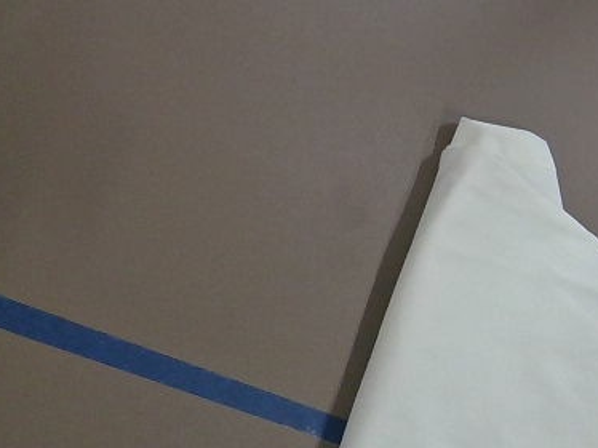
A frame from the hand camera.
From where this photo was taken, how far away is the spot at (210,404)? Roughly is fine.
285mm
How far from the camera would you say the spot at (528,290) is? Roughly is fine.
360mm
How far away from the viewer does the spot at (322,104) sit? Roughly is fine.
323mm
